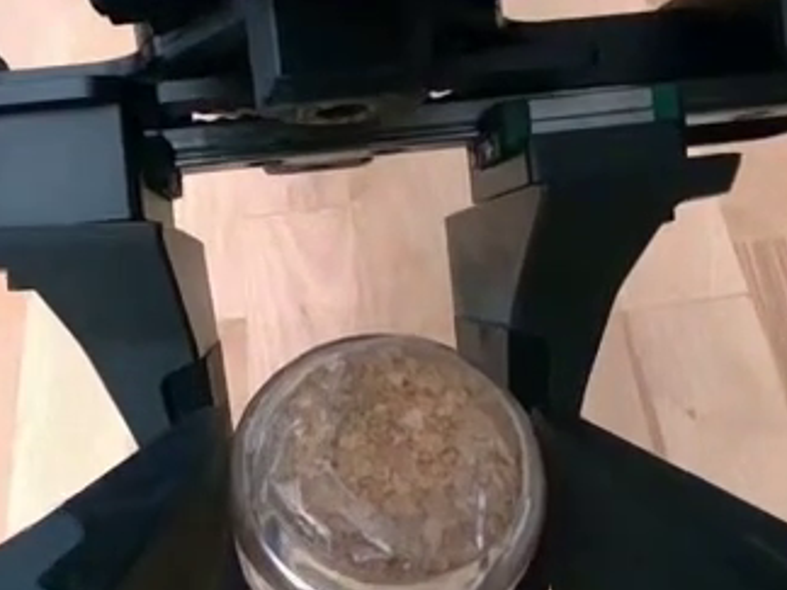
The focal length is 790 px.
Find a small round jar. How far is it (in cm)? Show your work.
Pixel: (387, 462)
Edge pixels: (234, 503), (542, 503)
Span in the image = 542 - 234 = 308 px
Actual span ≈ 3.7 cm
Distance = focal length * actual span / span in the image = 790 * 3.7 / 308 = 9.5 cm
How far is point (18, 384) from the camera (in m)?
0.317
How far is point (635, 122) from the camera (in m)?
0.112
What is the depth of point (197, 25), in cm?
10.3
